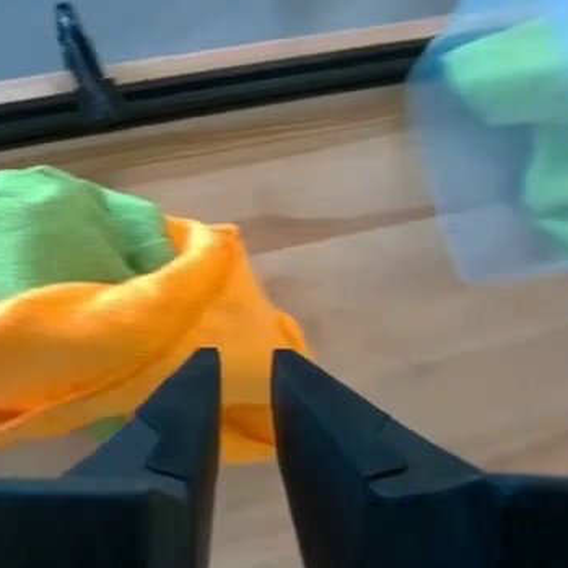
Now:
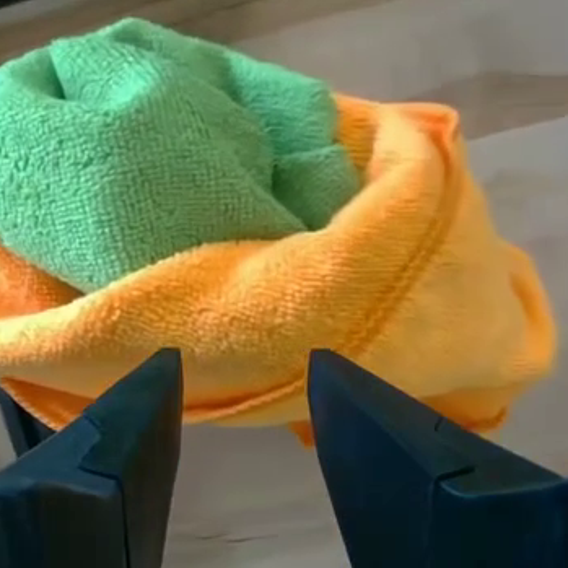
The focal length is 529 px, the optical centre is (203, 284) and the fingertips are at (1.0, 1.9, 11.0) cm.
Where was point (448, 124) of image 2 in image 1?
[232, 233]
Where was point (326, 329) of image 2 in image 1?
[152, 330]
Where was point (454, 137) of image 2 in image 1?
[236, 239]
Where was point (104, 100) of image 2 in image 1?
[28, 198]
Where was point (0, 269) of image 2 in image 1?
out of view
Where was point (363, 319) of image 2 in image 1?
[176, 326]
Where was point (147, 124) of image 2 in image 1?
[51, 211]
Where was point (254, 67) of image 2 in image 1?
[118, 196]
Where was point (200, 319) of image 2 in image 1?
[72, 319]
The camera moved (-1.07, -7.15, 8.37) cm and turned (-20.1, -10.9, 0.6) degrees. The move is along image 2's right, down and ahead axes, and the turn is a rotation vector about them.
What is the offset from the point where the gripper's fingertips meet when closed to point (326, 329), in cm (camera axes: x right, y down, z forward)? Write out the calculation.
Same point in image 1: (152, 330)
Lens distortion: small
Corrected for the turn = (152, 330) rotated by (20.1, 10.9, -0.6) degrees = (253, 140)
Shift in y = 140 - 329 = -189 px
Pixels from centre = 140 - 284 = -144 px
Depth = (focal length · move down - pixels from centre · move ahead) / shift = (529 · (-7.15) - (-144) · 8.37) / (-189) = (-3782.35 - (-1205.28)) / (-189) = -2577.07 / (-189) = 13.6 cm
Right of the camera = (x - centre x) · depth / focal length = (326 - 203) · 13.6 / 529 = 3.2 cm
Down from the camera = (y - centre y) · depth / focal length = (329 - 284) · 13.6 / 529 = 1.2 cm
Offset = (right, down, depth) - fingertips = (3.2, 1.2, 13.6) - (1.0, 1.9, 11.0) = (2.2, -0.7, 2.6) cm
Is that point where the fingertips would close? no
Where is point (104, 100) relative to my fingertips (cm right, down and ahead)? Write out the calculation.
Same point in image 1: (28, 198)
Lens distortion: small
Corrected for the turn = (28, 198) rotated by (20.1, 10.9, -0.6) degrees = (118, -3)
Shift in y = -3 - 100 = -103 px
Pixels from centre = -3 - 284 = -287 px
Depth = (focal length · move down - pixels from centre · move ahead) / shift = (529 · (-7.15) - (-287) · 8.37) / (-103) = (-3782.35 - (-2402.19)) / (-103) = -1380.16 / (-103) = 13.4 cm
Right of the camera = (x - centre x) · depth / focal length = (104 - 203) · 13.4 / 529 = -2.5 cm
Down from the camera = (y - centre y) · depth / focal length = (100 - 284) · 13.4 / 529 = -4.7 cm
Offset = (right, down, depth) - fingertips = (-2.5, -4.7, 13.4) - (1.0, 1.9, 11.0) = (-3.5, -6.6, 2.4) cm
Is that point where the fingertips would close? no
